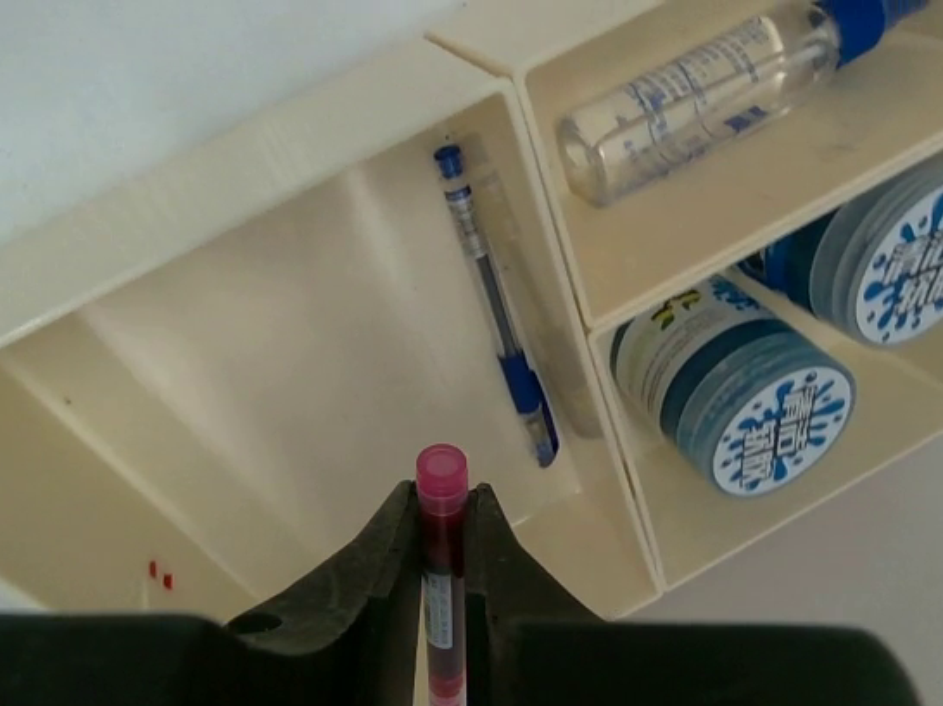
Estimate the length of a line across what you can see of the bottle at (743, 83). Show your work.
Physical span ≈ 3.1 cm
Edge pixels: (719, 37), (763, 122)
Span in the image = √((763 − 719)² + (122 − 37)²) = 96 px
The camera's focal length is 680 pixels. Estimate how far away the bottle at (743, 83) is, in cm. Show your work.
Distance from the camera = focal length × physical span ÷ span in the image = 680 × 3.1 ÷ 96 = 22.0 cm
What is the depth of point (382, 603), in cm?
8.4
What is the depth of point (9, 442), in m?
0.196
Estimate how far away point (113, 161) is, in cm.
18.9
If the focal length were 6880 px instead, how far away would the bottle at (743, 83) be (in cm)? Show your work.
Distance from the camera = focal length × physical span ÷ span in the image = 6880 × 3.1 ÷ 96 = 222.2 cm
